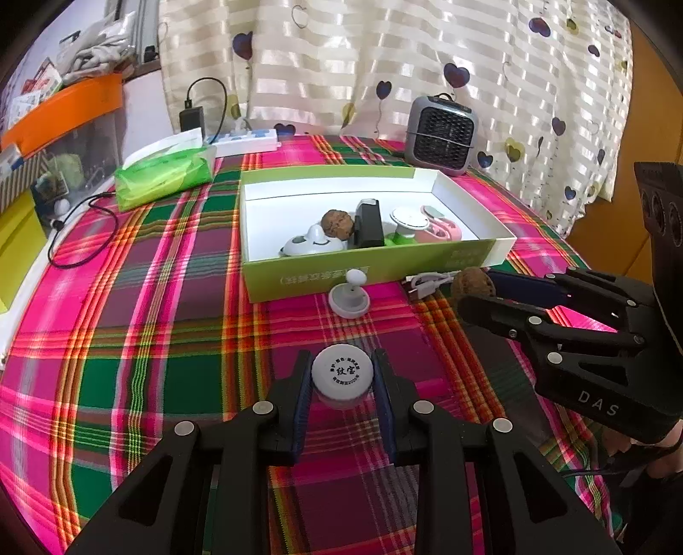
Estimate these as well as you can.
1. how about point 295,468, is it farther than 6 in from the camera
No
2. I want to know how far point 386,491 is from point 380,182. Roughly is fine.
30 cm
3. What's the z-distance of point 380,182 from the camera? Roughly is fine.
29 cm
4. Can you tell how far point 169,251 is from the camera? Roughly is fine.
20 cm
